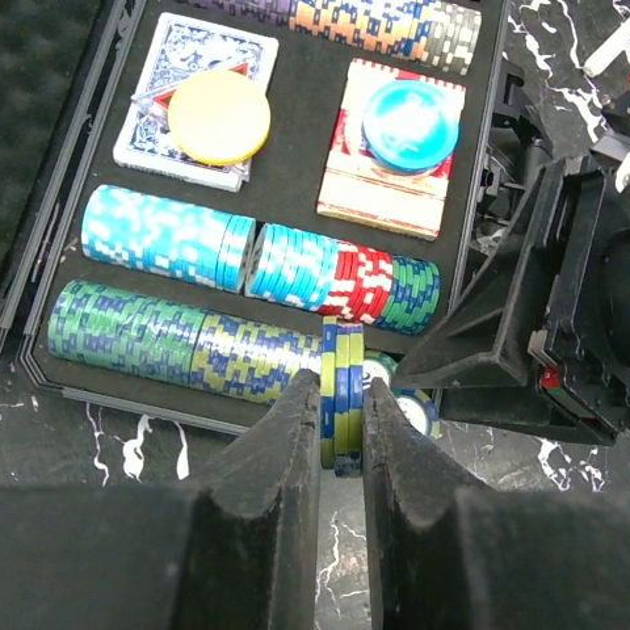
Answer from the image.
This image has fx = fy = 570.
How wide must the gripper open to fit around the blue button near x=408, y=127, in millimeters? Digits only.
47
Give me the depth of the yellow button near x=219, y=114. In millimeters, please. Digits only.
280
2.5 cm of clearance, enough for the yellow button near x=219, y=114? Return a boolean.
false
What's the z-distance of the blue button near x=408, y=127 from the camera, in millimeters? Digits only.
288
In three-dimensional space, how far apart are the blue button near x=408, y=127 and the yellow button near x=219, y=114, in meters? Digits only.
0.095
